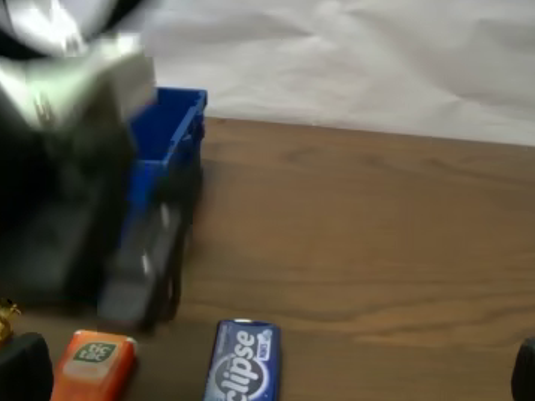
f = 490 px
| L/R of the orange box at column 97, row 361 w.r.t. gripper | left |
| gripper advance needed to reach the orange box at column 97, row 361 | 5in |
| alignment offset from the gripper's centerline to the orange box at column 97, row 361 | left: 4in; down: 6in |
